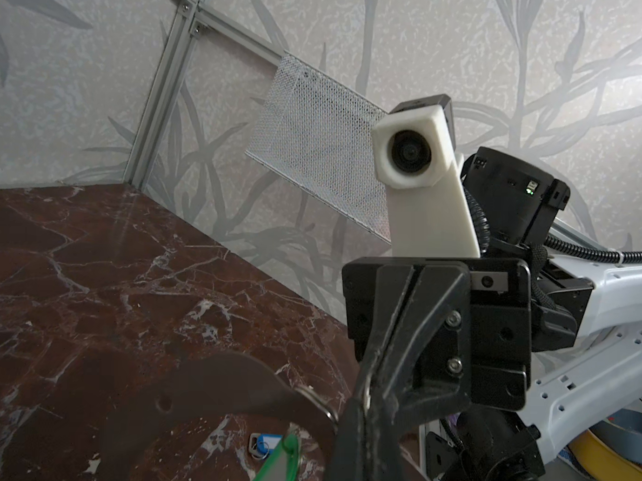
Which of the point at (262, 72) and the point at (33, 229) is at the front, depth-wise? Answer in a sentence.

In the depth comparison of the point at (262, 72) and the point at (33, 229), the closer one is the point at (33, 229).

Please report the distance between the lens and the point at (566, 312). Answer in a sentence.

Relative to the camera, the point at (566, 312) sits at a depth of 22.4 cm.

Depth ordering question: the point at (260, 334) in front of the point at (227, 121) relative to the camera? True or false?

True.

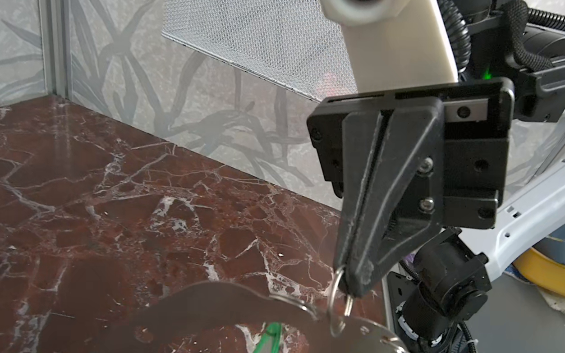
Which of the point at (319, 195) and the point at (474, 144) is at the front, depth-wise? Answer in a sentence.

In the depth comparison of the point at (319, 195) and the point at (474, 144), the closer one is the point at (474, 144).

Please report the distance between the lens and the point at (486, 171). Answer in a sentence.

Relative to the camera, the point at (486, 171) sits at a depth of 14.2 cm.

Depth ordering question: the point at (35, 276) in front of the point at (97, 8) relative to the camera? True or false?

True.

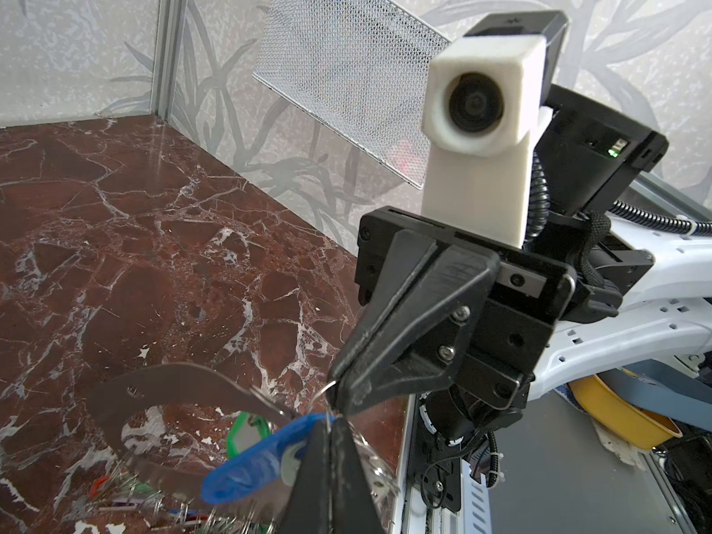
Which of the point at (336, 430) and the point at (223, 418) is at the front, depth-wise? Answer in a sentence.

In the depth comparison of the point at (336, 430) and the point at (223, 418), the closer one is the point at (336, 430).

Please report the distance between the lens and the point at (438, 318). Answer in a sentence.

Relative to the camera, the point at (438, 318) sits at a depth of 12.1 cm.

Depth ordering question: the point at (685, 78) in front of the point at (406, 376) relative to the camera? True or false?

False.

